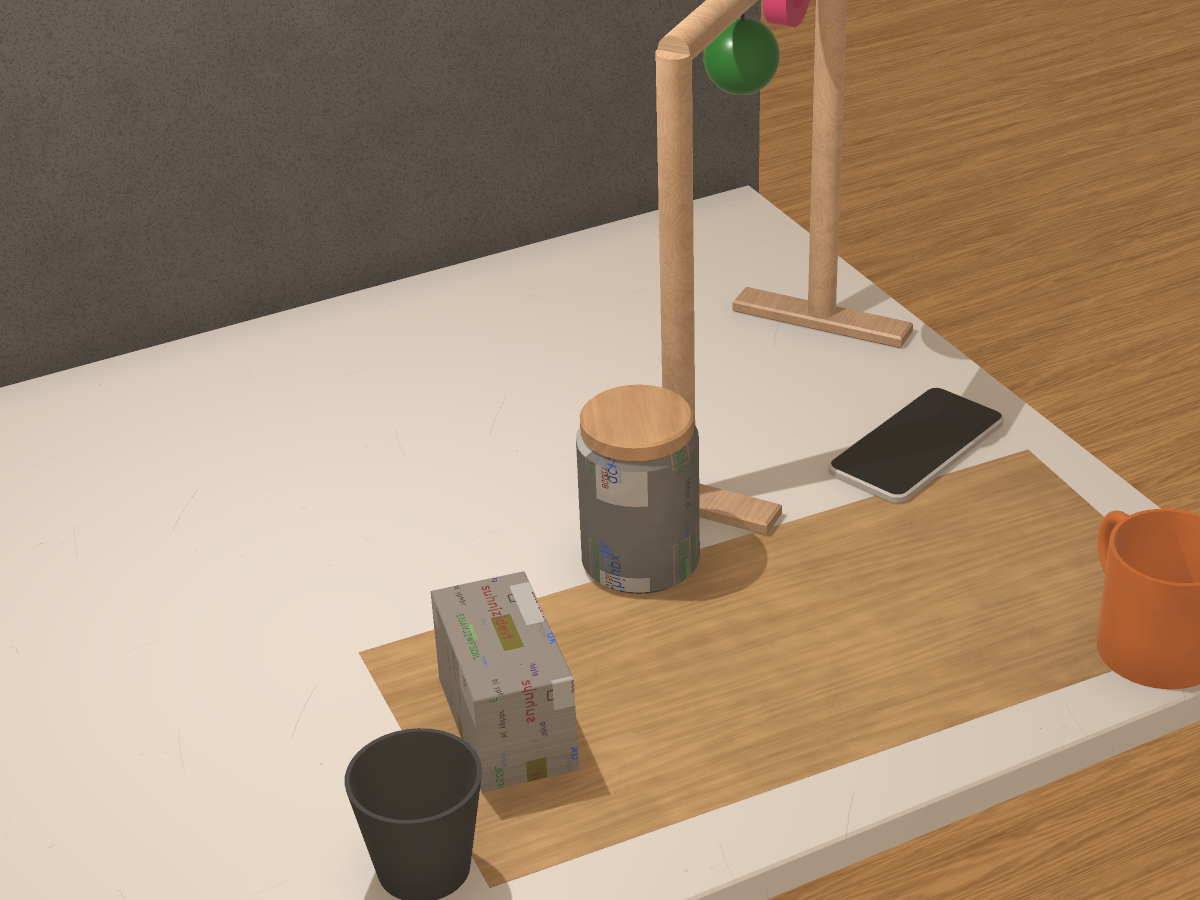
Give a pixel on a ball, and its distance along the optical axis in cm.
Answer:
(742, 57), 151.0 cm

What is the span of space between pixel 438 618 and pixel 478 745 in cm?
10.4

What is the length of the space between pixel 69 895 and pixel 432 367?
64.3 centimetres

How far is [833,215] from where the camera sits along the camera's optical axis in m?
1.780

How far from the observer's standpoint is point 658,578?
1.527 metres

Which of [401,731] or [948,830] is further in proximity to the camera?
[948,830]

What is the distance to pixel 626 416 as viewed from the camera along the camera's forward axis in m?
1.494

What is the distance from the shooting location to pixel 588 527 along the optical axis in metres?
1.524

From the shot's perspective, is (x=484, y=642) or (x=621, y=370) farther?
(x=621, y=370)

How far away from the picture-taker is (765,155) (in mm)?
3874

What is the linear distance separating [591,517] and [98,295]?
1.811ft

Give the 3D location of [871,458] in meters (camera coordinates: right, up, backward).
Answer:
(0.217, -0.007, -1.661)

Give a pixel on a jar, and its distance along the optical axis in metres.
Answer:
[638, 488], 1.479 metres

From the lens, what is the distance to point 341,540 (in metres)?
1.608

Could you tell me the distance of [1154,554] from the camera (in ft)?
4.833

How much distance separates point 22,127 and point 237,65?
0.612 ft

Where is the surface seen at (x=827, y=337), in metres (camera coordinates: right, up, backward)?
(0.200, 0.099, -1.832)

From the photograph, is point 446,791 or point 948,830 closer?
point 446,791

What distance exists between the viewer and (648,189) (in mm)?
2022
